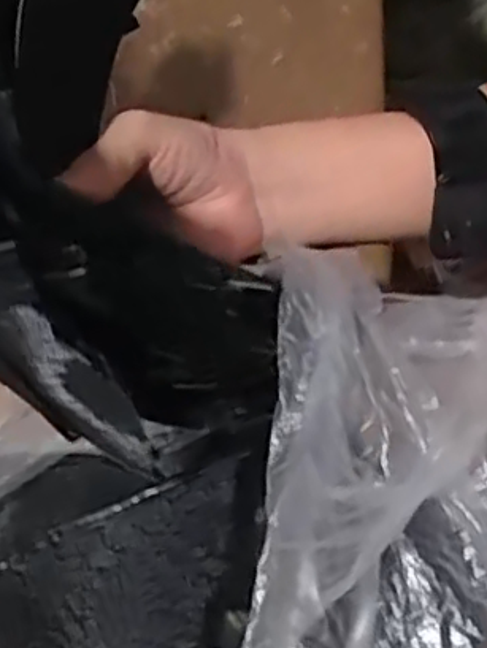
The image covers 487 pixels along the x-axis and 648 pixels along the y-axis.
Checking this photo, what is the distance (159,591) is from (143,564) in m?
0.013

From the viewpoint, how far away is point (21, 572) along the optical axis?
33.1 centimetres

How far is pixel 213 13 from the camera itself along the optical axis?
51.2 centimetres

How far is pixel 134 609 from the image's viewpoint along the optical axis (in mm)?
323

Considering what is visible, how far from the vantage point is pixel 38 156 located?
0.346m

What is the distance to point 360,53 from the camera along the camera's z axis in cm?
49.9

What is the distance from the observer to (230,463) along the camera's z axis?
34.2 centimetres

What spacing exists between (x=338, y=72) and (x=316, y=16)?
0.149 feet

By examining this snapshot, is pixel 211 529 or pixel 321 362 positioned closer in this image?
pixel 321 362

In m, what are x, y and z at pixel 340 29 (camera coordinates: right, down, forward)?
(0.056, -0.170, 0.509)

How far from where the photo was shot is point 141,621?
32.0cm

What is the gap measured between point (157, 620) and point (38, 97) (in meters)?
0.201

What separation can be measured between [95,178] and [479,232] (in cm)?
16.3

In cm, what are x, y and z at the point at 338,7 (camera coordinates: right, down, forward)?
(5.6, -18.6, 51.7)

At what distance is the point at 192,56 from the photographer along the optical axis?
50.0 centimetres

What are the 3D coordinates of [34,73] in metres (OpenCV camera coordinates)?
(-0.079, -0.095, 0.333)

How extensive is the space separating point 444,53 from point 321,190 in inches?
32.24

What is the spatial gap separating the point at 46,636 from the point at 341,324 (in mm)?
155

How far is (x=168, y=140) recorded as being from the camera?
37.4 centimetres
